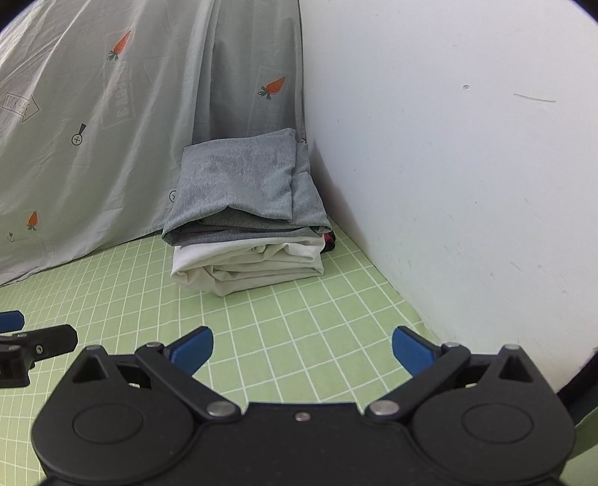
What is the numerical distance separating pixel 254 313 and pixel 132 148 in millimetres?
443

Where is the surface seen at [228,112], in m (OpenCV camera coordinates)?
(-0.165, -0.316, 0.526)

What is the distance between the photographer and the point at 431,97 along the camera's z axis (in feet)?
0.717

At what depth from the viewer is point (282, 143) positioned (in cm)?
50.7

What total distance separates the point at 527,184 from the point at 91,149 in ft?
2.357

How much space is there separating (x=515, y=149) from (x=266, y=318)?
1.160ft

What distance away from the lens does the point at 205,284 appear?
0.398 m

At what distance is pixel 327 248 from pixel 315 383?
25.5cm

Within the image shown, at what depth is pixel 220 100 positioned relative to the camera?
1.647 ft

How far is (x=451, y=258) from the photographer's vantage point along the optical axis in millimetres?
267

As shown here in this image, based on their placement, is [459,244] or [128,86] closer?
[459,244]

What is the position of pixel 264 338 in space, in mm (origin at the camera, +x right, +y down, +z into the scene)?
(-54, 105, 354)

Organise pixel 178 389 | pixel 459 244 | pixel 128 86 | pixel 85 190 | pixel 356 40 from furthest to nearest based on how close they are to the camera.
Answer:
pixel 85 190
pixel 128 86
pixel 356 40
pixel 459 244
pixel 178 389

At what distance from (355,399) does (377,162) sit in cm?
30.3

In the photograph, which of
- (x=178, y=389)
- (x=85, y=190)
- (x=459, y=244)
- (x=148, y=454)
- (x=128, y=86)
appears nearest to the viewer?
(x=148, y=454)

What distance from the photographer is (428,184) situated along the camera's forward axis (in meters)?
0.272

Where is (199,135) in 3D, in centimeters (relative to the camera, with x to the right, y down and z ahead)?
(-23.1, -26.8, 53.4)

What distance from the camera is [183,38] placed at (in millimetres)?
378

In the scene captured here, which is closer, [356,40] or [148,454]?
[148,454]

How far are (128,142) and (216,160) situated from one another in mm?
234

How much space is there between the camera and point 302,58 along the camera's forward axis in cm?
47.3

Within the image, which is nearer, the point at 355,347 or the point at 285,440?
the point at 285,440

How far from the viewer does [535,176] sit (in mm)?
142
